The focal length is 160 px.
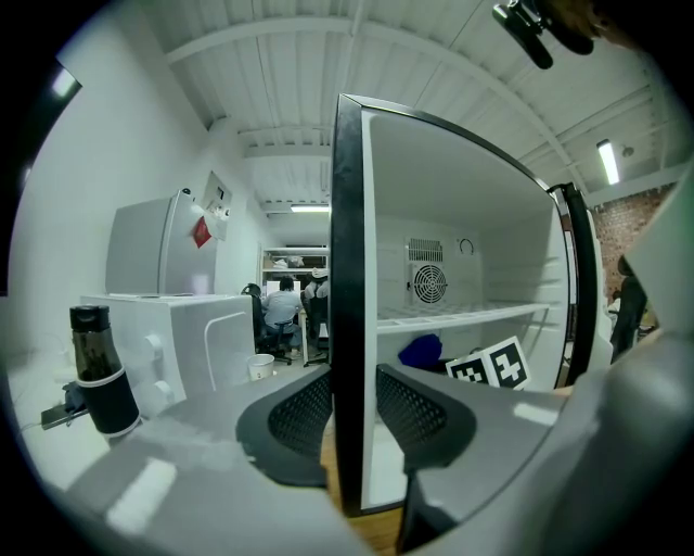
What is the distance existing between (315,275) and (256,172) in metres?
2.140

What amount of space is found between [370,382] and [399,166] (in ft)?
0.668

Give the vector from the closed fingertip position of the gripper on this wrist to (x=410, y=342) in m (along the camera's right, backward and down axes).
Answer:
(0.109, -0.203, 0.068)

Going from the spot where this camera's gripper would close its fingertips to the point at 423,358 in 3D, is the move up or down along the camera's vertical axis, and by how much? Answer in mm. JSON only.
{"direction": "down", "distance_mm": 94}

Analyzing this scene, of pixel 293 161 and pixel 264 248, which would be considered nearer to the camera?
pixel 293 161

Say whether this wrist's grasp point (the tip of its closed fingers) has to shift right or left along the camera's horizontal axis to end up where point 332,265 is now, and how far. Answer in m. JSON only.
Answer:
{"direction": "left", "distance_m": 0.022}

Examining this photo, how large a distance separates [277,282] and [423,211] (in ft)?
10.367

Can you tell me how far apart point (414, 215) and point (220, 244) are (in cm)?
199.5

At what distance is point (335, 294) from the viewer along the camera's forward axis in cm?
10.5

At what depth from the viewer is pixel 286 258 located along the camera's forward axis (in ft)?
11.639

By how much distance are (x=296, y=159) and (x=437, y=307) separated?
248.1 cm

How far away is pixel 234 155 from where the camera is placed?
1446mm

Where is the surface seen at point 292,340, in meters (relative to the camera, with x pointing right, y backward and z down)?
(-0.913, -2.304, 0.864)

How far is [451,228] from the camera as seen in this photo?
35.2 centimetres

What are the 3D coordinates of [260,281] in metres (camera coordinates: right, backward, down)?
(-1.831, -3.002, -0.022)

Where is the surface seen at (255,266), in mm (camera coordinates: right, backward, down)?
(-1901, -2907, -318)

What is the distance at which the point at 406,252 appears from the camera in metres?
0.334

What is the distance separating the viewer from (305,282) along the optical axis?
133.28 inches

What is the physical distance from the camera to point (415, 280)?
0.323 metres

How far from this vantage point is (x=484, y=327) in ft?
1.144

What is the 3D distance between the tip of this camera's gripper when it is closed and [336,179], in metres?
0.134

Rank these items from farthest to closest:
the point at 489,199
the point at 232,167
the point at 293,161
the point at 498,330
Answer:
the point at 293,161 → the point at 232,167 → the point at 498,330 → the point at 489,199

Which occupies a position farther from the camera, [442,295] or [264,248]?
[264,248]

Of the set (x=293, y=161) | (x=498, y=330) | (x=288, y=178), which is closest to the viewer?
(x=498, y=330)

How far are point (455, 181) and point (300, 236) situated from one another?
3995 mm

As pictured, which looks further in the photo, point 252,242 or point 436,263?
point 252,242

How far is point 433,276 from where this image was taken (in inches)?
12.86
